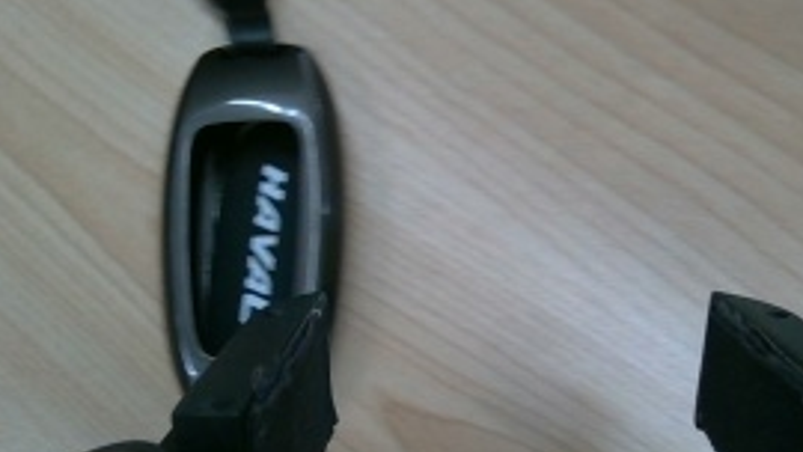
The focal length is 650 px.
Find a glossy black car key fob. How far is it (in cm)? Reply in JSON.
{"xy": [254, 165], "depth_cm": 15.0}
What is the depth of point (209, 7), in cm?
17.5
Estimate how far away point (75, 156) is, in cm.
16.5
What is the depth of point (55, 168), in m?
0.17
